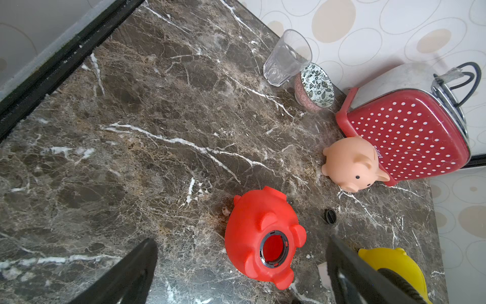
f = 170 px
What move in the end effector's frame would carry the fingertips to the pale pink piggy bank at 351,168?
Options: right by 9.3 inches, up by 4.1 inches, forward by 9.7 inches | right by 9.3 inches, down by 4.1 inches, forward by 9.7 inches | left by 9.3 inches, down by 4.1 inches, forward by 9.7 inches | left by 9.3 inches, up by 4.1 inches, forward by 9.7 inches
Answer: right by 9.3 inches, down by 4.1 inches, forward by 9.7 inches
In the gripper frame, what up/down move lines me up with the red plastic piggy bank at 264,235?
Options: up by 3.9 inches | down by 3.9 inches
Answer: down by 3.9 inches
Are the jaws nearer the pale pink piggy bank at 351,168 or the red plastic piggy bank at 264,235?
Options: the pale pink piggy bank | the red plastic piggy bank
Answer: the red plastic piggy bank
